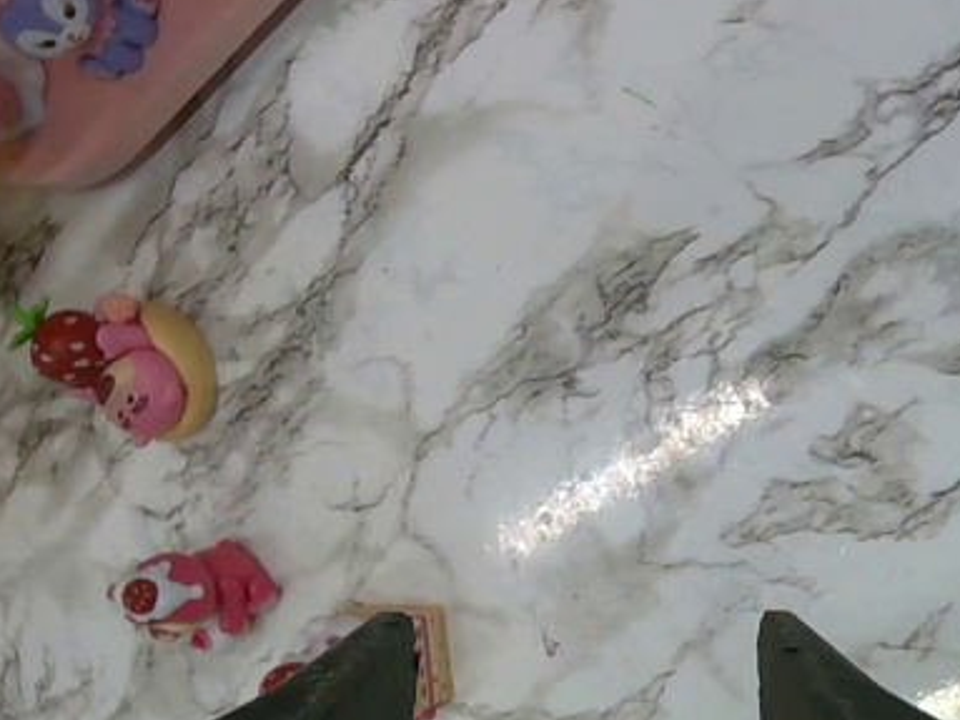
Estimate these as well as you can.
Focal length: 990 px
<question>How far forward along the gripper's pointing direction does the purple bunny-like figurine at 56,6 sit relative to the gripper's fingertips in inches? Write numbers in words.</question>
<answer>Ten inches</answer>
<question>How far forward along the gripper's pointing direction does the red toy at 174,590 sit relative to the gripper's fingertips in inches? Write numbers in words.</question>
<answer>Five inches</answer>
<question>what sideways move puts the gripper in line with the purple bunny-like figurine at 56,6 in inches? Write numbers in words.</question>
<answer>Left seven inches</answer>
